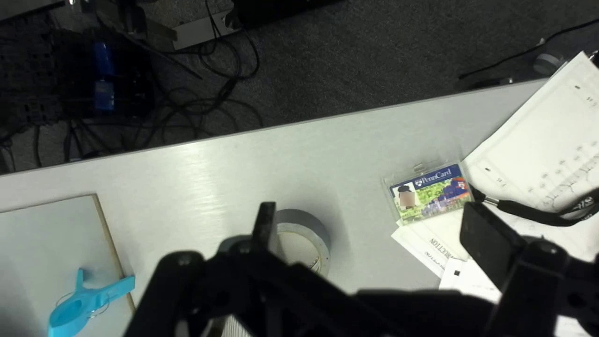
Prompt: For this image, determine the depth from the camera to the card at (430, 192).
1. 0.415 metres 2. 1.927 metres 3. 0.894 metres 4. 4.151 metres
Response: 1

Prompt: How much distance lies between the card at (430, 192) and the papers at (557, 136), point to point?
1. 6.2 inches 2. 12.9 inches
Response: 1

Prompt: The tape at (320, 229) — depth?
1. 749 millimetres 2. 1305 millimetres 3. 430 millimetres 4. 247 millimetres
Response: 3

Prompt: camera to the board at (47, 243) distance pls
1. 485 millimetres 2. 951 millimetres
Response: 1

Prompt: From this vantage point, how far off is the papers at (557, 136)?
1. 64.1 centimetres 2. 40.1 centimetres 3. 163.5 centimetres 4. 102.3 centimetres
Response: 2

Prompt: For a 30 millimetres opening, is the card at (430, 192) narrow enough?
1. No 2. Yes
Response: 1

